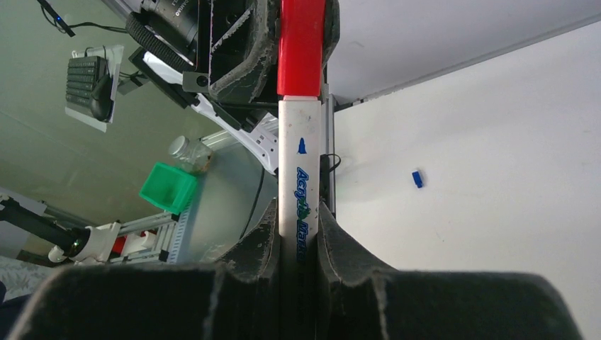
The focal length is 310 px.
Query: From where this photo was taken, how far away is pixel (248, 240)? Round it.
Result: Pixel (248, 240) sits about 9 centimeters away.
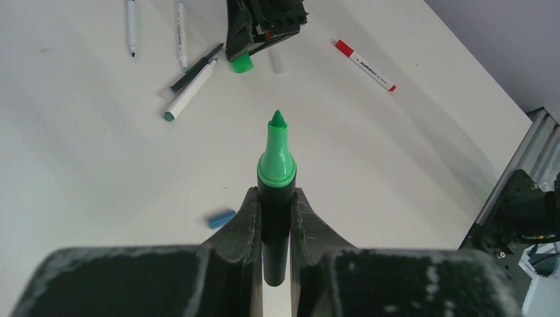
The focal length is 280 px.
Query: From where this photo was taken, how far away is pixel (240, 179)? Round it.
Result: Pixel (240, 179) sits about 34 centimeters away.
